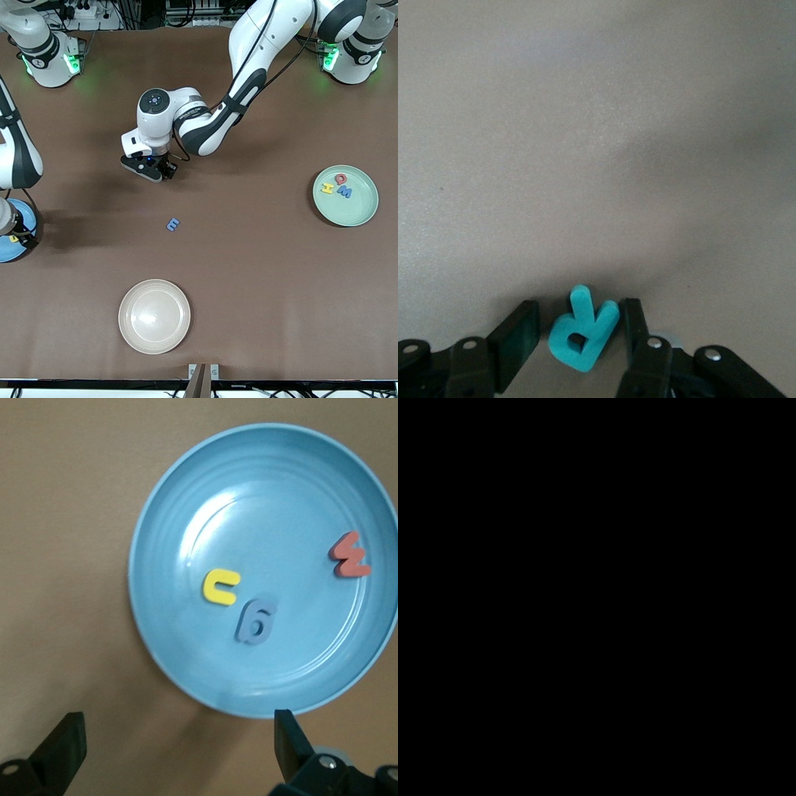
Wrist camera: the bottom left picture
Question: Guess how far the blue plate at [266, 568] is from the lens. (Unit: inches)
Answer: Approx. 9.3 in.

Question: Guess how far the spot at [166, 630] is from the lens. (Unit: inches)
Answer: Approx. 8.5 in.

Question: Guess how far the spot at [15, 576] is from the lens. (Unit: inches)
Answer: Approx. 8.2 in.

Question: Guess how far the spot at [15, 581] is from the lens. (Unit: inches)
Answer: Approx. 8.2 in.

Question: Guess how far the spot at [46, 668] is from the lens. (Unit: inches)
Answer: Approx. 8.5 in.

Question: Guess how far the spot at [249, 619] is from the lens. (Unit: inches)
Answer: Approx. 9.1 in.

